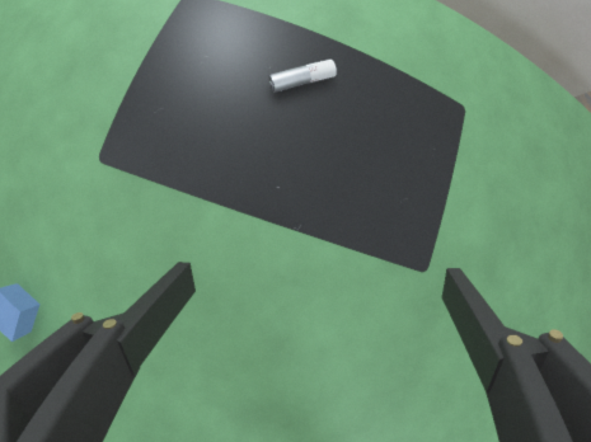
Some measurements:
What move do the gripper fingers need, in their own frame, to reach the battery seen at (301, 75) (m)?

left: 0.028 meters, up: 0.104 meters, forward: 0.202 meters

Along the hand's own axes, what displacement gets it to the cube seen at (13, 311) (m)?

left: 0.290 meters, down: 0.075 meters, forward: 0.028 meters

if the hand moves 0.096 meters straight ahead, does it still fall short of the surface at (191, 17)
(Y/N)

Y

